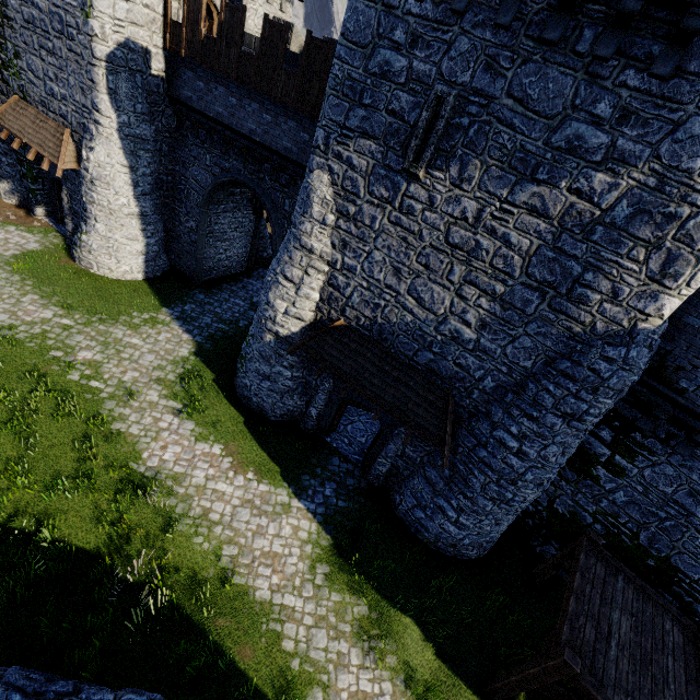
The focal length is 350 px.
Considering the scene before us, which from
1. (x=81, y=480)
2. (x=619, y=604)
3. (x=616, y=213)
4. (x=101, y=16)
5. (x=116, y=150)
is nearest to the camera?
(x=616, y=213)

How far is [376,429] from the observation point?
1572 cm

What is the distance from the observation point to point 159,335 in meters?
15.7

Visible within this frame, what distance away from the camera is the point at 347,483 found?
13.0 meters

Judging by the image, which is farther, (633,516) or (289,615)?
(633,516)

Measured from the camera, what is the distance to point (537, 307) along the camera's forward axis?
856 centimetres

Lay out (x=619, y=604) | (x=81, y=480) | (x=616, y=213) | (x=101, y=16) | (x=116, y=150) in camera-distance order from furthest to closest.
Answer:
(x=116, y=150) > (x=101, y=16) > (x=81, y=480) > (x=619, y=604) > (x=616, y=213)

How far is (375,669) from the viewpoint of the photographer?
8.92 metres

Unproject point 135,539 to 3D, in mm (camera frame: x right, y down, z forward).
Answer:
(-5819, 5138, 9477)

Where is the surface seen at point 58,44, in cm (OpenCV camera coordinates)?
(-1156, -1212, 1388)

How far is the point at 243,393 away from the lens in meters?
14.2

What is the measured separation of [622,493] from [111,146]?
22.9m

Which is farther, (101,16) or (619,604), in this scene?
(101,16)

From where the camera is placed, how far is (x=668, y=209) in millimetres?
6773

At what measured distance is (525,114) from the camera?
24.1 feet

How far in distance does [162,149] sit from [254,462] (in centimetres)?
1528

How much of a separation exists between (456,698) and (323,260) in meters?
12.4

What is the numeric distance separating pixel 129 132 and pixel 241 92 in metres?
5.38

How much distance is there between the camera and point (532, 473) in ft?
31.1

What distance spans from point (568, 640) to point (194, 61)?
73.0 ft

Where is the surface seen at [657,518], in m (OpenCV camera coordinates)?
(8.99, 4.93, 10.22)

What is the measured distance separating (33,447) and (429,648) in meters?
12.7

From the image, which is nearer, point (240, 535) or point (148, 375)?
point (240, 535)
